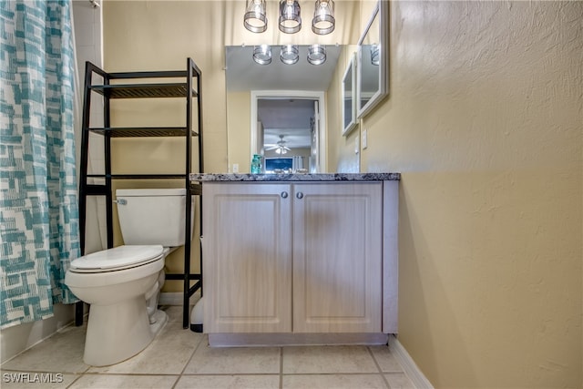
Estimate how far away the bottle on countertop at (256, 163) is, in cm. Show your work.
Edges: (256, 153), (256, 174)
Actual span ≈ 14.4 cm
Span in pixels = 174 - 153 = 21 px
Focal length ≈ 260 px
Distance = focal length * actual span / span in pixels = 260 * 14.4 / 21 = 178.3 cm
